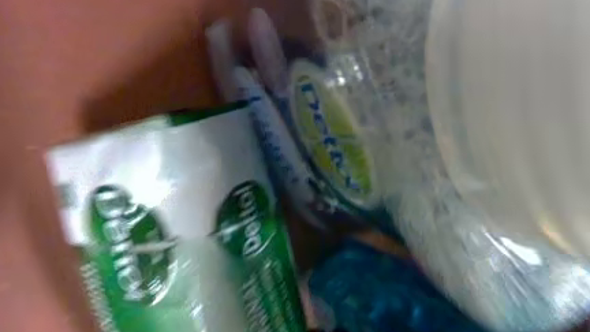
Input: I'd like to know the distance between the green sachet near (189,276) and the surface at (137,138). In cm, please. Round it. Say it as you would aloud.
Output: three centimetres
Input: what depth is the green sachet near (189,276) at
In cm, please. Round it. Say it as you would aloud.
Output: ten centimetres
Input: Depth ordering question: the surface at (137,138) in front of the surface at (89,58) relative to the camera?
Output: yep
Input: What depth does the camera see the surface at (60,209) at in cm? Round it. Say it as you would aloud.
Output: thirteen centimetres
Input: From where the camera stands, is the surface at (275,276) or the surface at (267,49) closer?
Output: the surface at (267,49)
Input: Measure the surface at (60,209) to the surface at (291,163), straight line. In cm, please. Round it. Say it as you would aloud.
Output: eight centimetres
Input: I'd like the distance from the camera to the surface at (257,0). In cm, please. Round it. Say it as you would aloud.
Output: seven centimetres
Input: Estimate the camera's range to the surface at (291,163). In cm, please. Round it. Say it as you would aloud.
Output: nine centimetres
